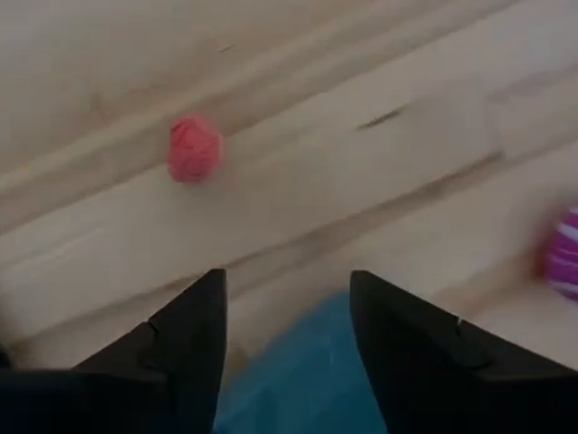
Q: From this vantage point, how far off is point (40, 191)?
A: Maybe 16.9cm.
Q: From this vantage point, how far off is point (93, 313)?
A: Maybe 18.4cm.
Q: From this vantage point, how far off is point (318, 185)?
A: Maybe 19.3cm.
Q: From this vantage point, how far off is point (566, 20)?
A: Maybe 19.9cm.
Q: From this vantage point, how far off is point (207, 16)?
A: Maybe 16.9cm.
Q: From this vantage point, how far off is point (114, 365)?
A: Maybe 5.7cm.
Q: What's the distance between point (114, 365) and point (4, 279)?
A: That's roughly 15.7cm.
